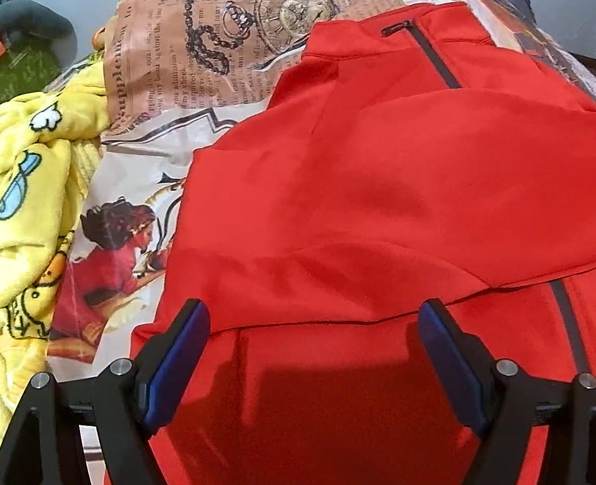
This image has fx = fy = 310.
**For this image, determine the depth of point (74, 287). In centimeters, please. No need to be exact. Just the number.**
23

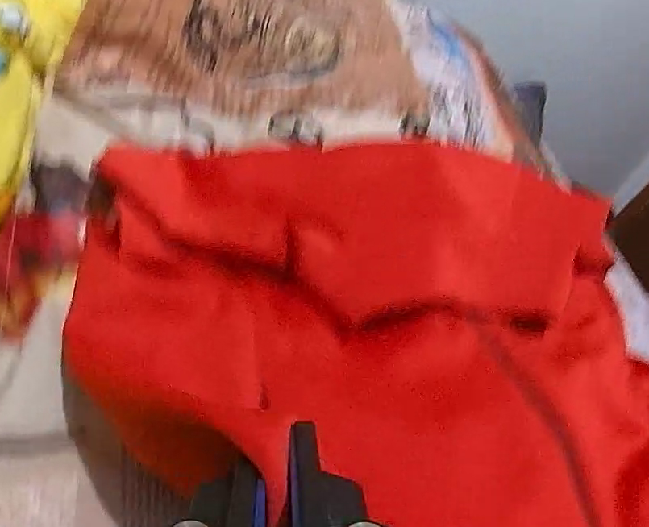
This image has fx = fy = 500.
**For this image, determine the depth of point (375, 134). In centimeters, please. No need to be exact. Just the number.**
51

